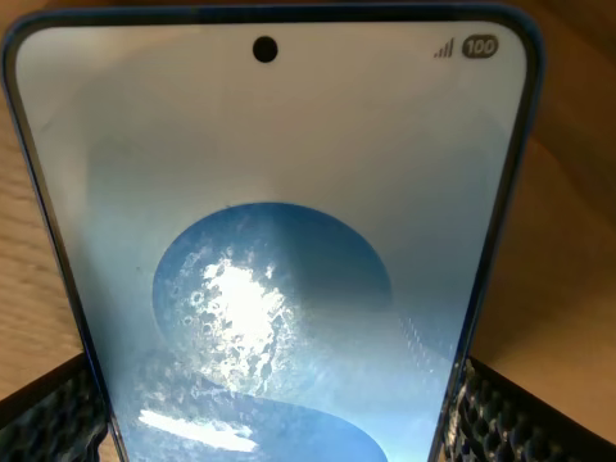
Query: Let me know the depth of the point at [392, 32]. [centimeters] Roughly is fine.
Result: 6 cm or so.
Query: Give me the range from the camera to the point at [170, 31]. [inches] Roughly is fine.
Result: Its depth is about 2 in.
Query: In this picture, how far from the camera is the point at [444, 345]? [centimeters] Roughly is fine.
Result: Roughly 9 cm.
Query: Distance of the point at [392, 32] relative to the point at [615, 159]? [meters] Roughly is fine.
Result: roughly 0.05 m
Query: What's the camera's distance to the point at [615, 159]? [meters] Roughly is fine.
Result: Roughly 0.07 m from the viewpoint.
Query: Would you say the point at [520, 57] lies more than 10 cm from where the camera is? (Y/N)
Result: N
